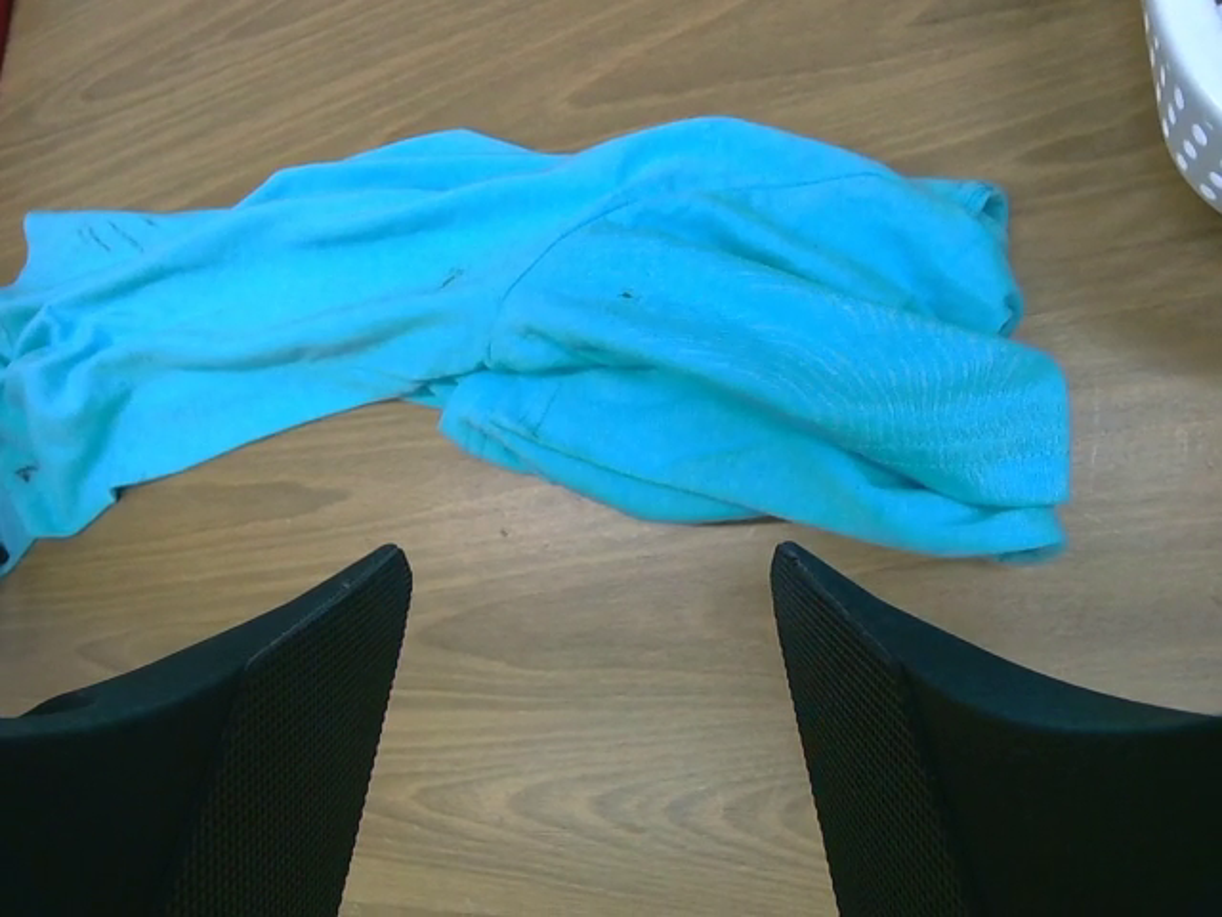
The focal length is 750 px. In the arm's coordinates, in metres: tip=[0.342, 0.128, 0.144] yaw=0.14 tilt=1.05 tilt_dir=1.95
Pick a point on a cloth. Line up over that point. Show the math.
Cloth: at (707, 319)
Where the gripper would land: (738, 560)
Error right in the image ≈ 0.006 m (measured in the arm's xy plane; from this camera angle, the point appears left of the landing spot)
Error up in the image ≈ 0.072 m
Image right, in the arm's axes = (cos(yaw), sin(yaw)) = (cos(0.14), sin(0.14)) = (0.990, 0.140)
Image up, in the arm's axes = (-sin(yaw), cos(yaw)) = (-0.140, 0.990)
Move = error right × image right + error up × image up = 0.006 × (0.990, 0.140) + 0.072 × (-0.140, 0.990) = (-0.004, 0.072) m
New position = tip + move = (0.342, 0.128) + (-0.004, 0.072) = (0.338, 0.200) m
Distance to move = √((-0.004)² + 0.072²) = 0.072 m
Lined up before moving (within 0.02 m)? 0.072 ≥ 0.02, so no
